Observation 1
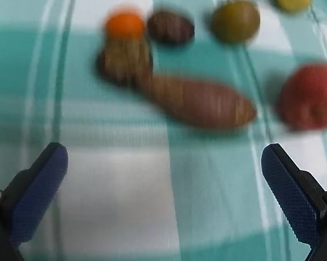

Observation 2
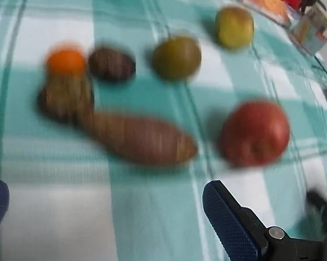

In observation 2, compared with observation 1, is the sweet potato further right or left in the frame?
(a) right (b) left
b
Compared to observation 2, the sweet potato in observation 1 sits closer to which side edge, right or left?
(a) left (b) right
b
